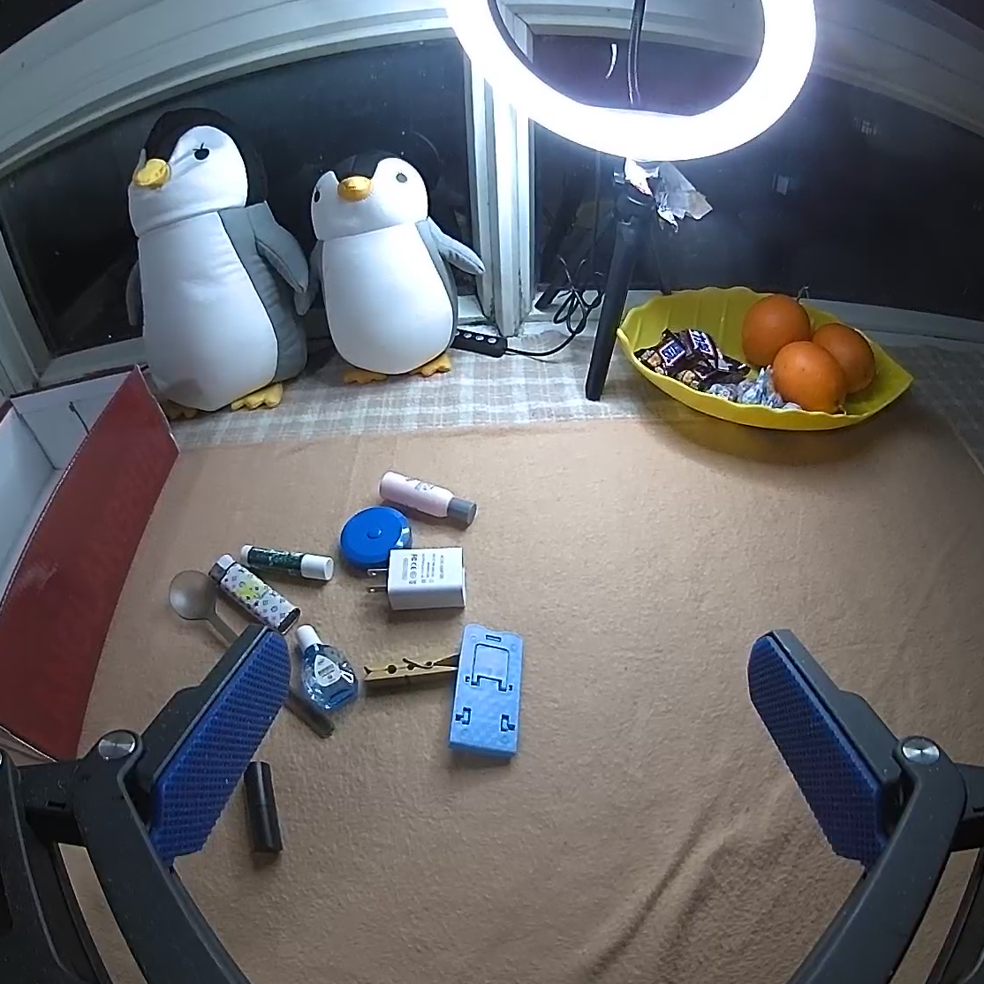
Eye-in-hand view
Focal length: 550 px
Input: Would denying that the lighter is to the right of the white charger be a mistake?
Output: no
Input: If the lighter and the wooden clothespin traded places in a tray, with the lighter moving to where the wooden clothespin is, which way in the image would the lighter move, right or left?
Output: right
